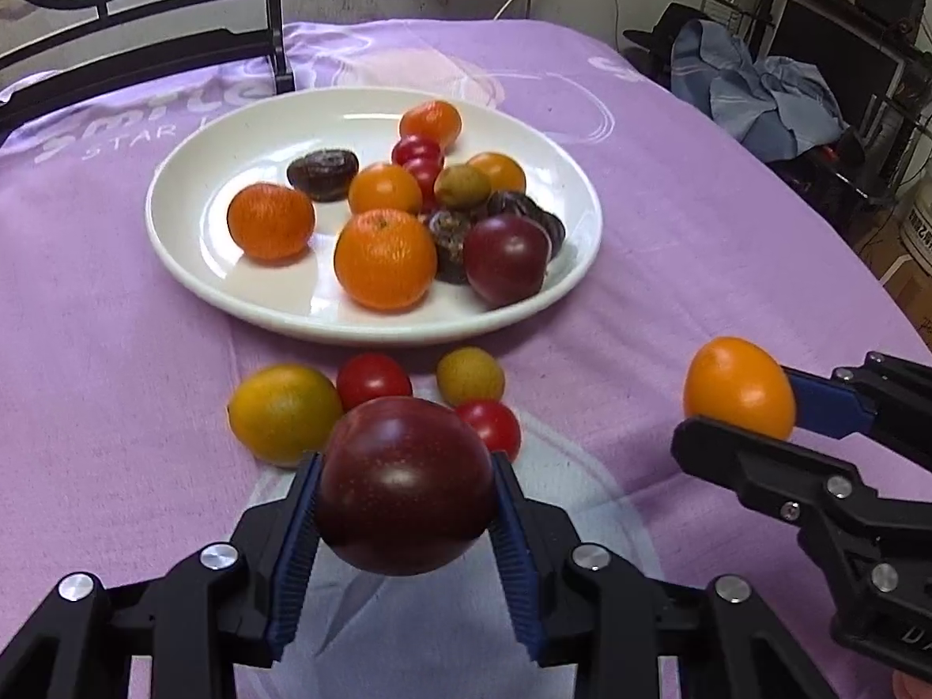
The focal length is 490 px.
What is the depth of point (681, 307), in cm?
24.2
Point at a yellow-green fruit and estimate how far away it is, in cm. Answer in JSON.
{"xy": [284, 412], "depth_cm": 16.1}
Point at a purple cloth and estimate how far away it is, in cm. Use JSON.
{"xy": [16, 394], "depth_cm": 18.5}
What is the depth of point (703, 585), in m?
0.15
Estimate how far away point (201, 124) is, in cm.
33.9
